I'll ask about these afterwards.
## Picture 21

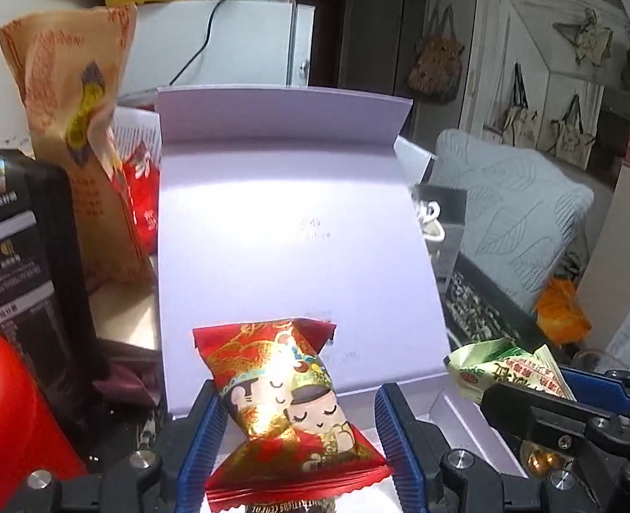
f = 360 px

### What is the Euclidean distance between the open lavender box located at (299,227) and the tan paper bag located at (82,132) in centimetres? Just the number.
17.3

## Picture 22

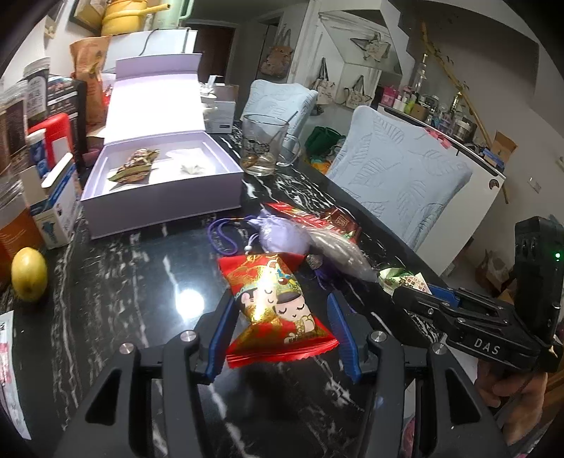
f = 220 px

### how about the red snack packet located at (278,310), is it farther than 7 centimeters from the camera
yes

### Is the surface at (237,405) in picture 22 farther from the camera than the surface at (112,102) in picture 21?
no

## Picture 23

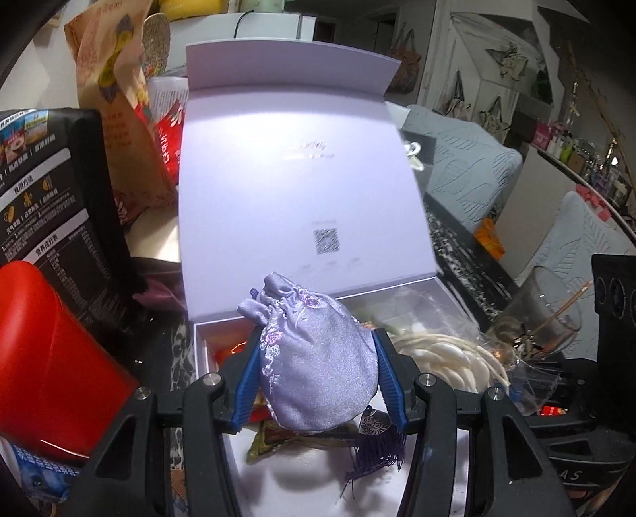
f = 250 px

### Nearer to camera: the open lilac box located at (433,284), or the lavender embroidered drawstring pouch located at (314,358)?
lavender embroidered drawstring pouch

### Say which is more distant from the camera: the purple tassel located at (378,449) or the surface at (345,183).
surface at (345,183)

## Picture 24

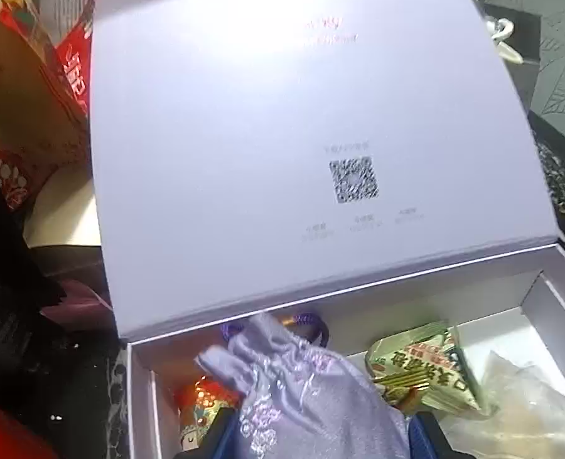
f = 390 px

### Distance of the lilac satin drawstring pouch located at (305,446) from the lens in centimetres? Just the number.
8.4

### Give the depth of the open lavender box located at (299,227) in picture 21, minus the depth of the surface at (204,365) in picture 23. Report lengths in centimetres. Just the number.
13.5

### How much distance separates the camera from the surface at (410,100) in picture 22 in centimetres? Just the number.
124.1

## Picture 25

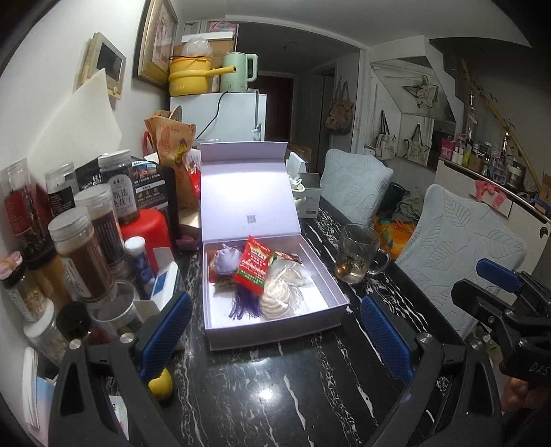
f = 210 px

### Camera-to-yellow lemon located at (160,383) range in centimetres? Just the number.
18.1

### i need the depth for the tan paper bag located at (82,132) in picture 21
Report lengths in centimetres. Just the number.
17.1

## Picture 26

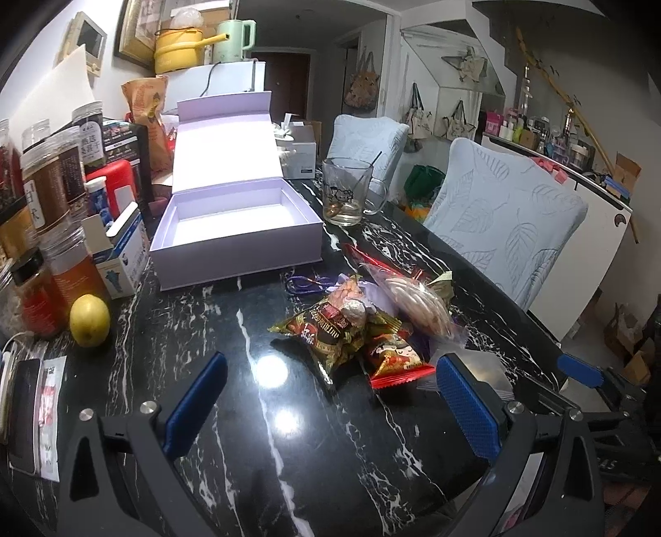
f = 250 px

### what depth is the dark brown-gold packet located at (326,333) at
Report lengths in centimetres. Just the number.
19.2

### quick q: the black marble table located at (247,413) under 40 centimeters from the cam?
yes

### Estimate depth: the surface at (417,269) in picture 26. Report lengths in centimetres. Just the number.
35.0

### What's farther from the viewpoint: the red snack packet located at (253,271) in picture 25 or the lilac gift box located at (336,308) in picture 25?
red snack packet

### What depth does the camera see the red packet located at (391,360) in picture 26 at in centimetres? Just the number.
18.4

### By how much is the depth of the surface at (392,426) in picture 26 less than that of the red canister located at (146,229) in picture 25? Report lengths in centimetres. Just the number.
11.8

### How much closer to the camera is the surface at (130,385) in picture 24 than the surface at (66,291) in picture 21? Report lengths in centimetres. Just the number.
7.0

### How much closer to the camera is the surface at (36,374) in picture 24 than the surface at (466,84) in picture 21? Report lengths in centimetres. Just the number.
145.7

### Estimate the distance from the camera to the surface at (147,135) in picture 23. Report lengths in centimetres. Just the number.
12.5

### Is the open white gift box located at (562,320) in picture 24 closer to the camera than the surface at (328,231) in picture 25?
yes

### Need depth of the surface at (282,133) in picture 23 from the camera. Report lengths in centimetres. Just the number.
18.9

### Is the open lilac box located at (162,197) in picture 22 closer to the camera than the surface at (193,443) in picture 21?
no

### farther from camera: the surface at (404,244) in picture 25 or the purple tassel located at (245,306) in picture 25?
surface at (404,244) in picture 25

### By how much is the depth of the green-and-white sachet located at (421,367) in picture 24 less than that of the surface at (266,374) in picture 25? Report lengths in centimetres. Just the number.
10.0

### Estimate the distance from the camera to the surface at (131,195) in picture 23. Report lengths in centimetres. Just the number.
17.0

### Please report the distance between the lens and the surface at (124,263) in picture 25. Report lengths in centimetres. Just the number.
24.8

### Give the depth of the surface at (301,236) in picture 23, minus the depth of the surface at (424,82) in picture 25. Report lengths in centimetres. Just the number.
-134.7

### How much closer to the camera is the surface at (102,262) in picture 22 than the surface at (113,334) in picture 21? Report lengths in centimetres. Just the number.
6.3

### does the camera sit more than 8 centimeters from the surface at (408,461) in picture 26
yes

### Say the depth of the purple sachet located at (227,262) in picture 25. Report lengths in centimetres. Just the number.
37.1

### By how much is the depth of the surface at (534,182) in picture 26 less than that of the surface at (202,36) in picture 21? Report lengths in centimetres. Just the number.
24.8

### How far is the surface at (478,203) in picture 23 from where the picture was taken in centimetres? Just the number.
49.0

